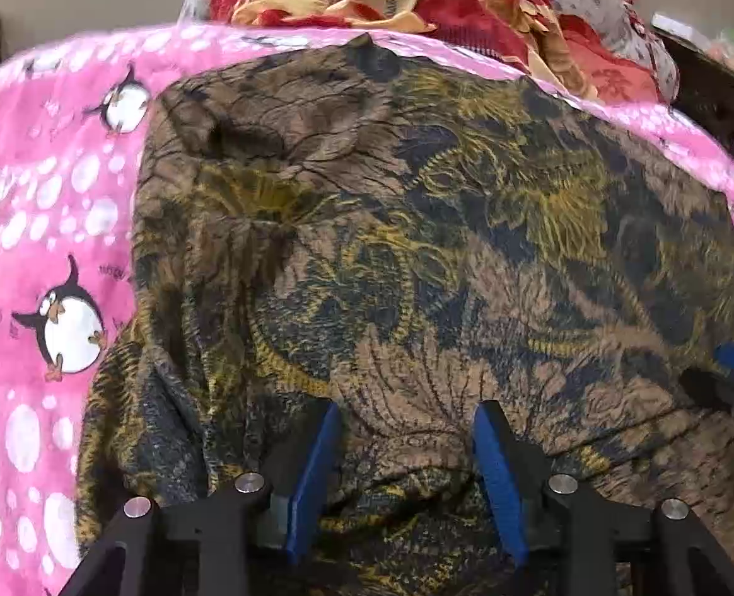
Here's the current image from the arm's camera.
[request] Is the spot at pixel <205, 208> at a shallower depth than the spot at pixel <605, 458>?
[reply] No
[request] Is the distance from the camera to the spot at pixel <299, 140> smaller than the distance from the camera to the spot at pixel <210, 2>?
[reply] Yes
[request] Which is further into the scene, the spot at pixel <601, 62> or the spot at pixel <697, 426>? Answer in a sentence.
[reply] Of the spot at pixel <601, 62> and the spot at pixel <697, 426>, the camera is farther from the spot at pixel <601, 62>.
[request] camera to the spot at pixel <207, 160> distance pls
Answer in a sentence.
[reply] From where the picture was taken, the spot at pixel <207, 160> is about 16.0 cm away.
[request] In three-dimensional space, how far apart are the spot at pixel <210, 2> and the spot at pixel <605, 458>? Answer in a sentence.
[reply] The segment joining the spot at pixel <210, 2> and the spot at pixel <605, 458> has a length of 93.1 cm.
